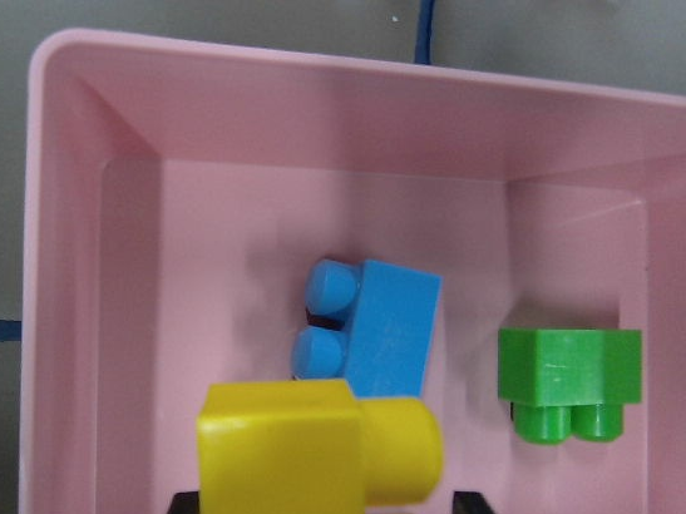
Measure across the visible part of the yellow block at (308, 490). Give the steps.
True size ≈ 5.6 cm
Opposite edges: (201, 490), (429, 490)
Size in pixels = 429 - 201 = 228 px
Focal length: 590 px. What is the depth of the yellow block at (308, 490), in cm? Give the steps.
Depth = focal length × true size / size in pixels = 590 × 5.6 / 228 = 14.5 cm
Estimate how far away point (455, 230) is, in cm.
31.6
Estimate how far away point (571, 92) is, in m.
0.218
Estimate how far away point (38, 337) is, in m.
0.180
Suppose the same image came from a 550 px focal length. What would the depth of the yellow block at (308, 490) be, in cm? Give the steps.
Depth = focal length × true size / size in pixels = 550 × 5.6 / 228 = 13.5 cm
